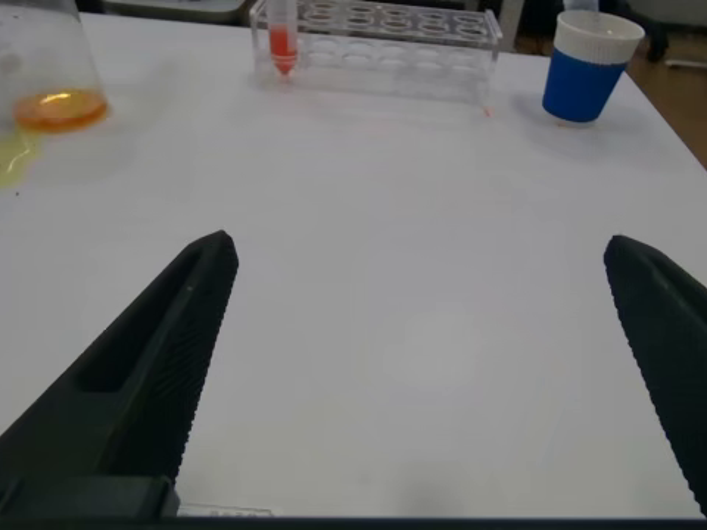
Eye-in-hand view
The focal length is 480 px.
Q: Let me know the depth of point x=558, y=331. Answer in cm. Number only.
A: 28.5
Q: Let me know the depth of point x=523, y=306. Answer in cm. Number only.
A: 30.0
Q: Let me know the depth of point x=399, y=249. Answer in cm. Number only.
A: 33.5
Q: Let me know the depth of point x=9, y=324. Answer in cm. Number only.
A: 27.9
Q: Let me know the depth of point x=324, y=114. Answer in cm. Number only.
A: 47.1
